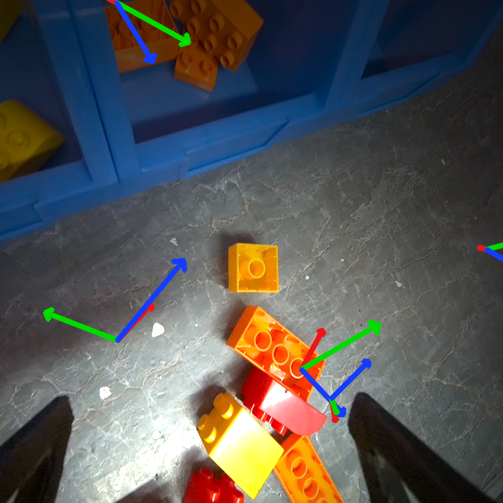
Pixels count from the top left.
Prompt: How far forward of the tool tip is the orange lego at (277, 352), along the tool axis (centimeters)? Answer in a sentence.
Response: For the fingertips to be even with the orange lego at (277, 352), the arm must advance 8.9 centimeters.

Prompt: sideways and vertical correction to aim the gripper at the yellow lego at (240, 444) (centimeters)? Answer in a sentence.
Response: For the TCP to aim directly at the yellow lego at (240, 444), the required in-plane correction is 1.9 centimeters right and 8.7 centimeters down.

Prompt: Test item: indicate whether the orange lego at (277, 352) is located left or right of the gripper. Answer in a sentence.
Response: Relative to the gripper, the orange lego at (277, 352) is on the right.

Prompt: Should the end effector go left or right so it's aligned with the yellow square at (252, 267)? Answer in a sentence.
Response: Compared with the jaws, the yellow square at (252, 267) is off to the right.

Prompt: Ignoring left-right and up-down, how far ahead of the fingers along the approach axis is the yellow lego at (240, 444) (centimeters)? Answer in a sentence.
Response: In the pointing direction, the distance still to close between the jaws and the yellow lego at (240, 444) is 4.2 centimeters.

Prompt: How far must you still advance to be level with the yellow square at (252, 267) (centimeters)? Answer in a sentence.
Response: In the pointing direction, the distance still to close between the jaws and the yellow square at (252, 267) is 11.7 centimeters.

